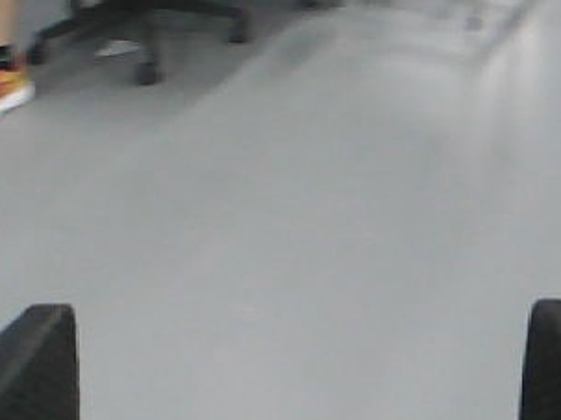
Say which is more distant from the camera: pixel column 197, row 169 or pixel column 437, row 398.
pixel column 197, row 169
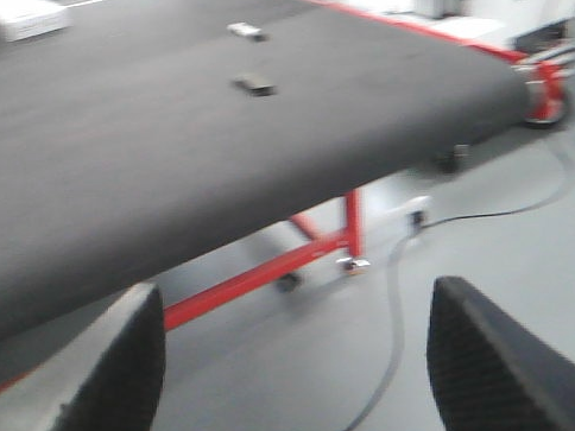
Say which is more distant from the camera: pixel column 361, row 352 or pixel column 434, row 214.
pixel column 434, row 214
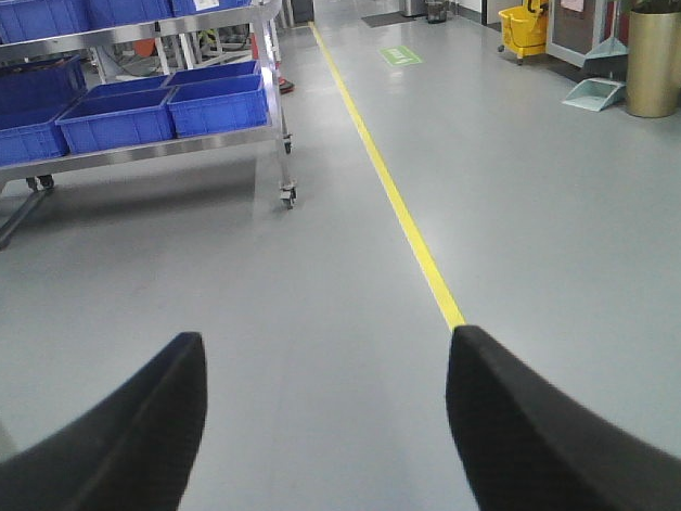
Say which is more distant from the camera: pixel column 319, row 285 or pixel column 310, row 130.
pixel column 310, row 130
